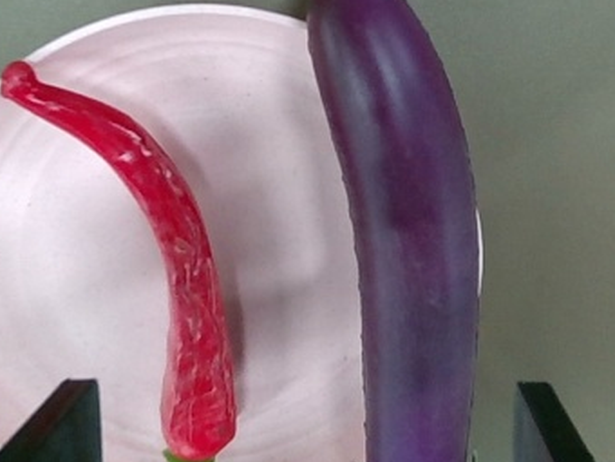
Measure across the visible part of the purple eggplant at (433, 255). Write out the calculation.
True span ≈ 4.2 cm
Endpoints: (356, 265), (482, 250)
Span in the image = √((482 - 356)² + (265 - 250)²) = 127 px
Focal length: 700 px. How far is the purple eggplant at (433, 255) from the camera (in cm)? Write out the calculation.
Depth = focal length × true span / span in the image = 700 × 4.2 / 127 = 23.1 cm
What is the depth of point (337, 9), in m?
0.208
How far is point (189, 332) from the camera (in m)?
0.250
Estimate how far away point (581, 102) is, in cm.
28.4
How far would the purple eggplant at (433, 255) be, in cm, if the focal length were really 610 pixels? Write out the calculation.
Depth = focal length × true span / span in the image = 610 × 4.2 / 127 = 20.2 cm
